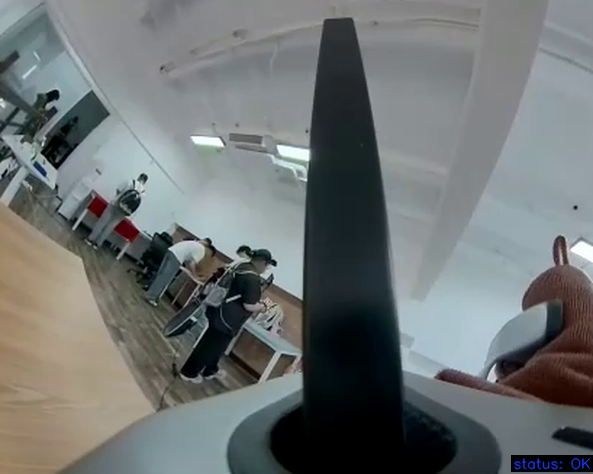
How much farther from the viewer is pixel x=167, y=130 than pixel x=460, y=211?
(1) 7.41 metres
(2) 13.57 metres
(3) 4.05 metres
3
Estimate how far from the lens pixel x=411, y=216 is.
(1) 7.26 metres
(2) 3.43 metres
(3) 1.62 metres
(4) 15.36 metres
2
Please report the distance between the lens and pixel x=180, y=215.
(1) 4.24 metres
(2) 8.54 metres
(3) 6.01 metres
3
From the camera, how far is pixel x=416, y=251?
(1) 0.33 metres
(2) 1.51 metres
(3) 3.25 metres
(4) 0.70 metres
3
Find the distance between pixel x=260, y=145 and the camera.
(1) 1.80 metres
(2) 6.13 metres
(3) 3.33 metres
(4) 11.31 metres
3
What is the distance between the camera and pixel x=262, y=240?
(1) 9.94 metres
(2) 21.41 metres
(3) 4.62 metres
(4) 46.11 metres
3
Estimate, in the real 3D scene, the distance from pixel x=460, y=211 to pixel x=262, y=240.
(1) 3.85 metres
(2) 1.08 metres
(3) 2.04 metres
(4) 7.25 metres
1
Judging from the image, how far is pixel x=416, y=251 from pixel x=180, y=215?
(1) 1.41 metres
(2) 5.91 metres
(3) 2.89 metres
2
